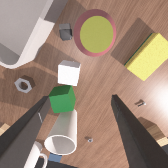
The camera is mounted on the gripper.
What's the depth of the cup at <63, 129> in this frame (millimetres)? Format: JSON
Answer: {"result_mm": 232}
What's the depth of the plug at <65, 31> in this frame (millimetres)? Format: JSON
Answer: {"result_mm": 212}
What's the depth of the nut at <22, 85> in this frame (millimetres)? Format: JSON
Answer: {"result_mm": 280}
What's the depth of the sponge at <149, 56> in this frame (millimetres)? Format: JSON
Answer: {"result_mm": 210}
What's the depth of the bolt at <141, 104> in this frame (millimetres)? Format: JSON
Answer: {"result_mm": 289}
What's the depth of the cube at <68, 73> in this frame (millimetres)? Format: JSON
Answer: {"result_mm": 219}
